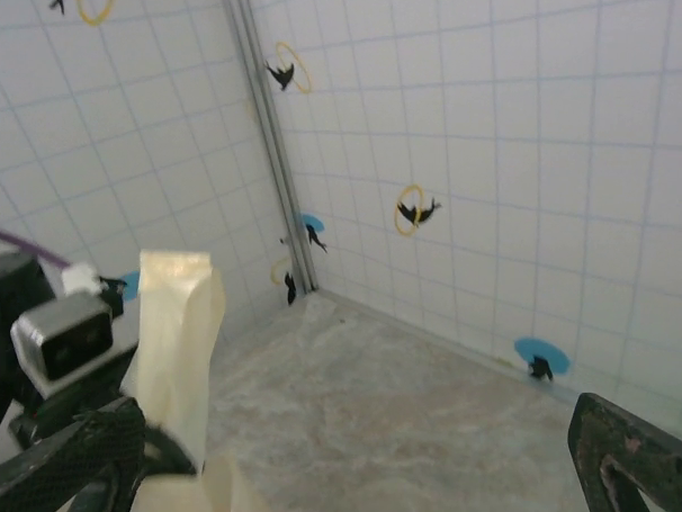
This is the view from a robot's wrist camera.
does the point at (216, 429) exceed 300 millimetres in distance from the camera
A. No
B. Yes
B
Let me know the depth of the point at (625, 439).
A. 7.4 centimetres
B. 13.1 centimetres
A
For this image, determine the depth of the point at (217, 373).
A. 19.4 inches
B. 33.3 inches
B
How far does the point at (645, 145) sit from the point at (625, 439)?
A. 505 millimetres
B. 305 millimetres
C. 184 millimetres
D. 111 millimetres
A
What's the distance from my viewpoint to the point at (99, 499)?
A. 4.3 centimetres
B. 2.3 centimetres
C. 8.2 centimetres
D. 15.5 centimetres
C
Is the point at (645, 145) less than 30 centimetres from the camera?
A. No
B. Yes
A
